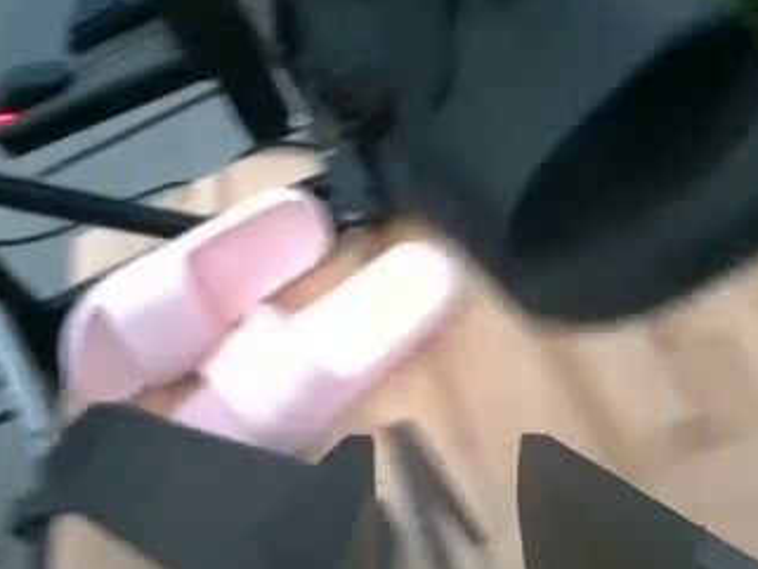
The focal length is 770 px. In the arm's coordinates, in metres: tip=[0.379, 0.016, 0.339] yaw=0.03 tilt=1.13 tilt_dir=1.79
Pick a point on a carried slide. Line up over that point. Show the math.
Carried slide: pixel (650, 112)
Going straight down, the gripper lands: below the image
Offset right in the image ≈ 0.050 m
Offset up in the image ≈ 0.121 m
Image right, in the arm's axes = (cos(yaw), sin(yaw)) = (cos(0.03), sin(0.03)) = (1.000, 0.030)
Image up, in the arm's axes = (-sin(yaw), cos(yaw)) = (-0.030, 1.000)
Move = offset right × image right + offset up × image up = 0.050 × (1.000, 0.030) + 0.121 × (-0.030, 1.000) = (0.046, 0.122) m
Goal = tip + move = (0.379, 0.016) + (0.046, 0.122) = (0.425, 0.138) m
Length of the move = √(0.046² + 0.122²) = 0.130 m
Lined up before moving (within 0.02 m)? 0.130 ≥ 0.02, so no
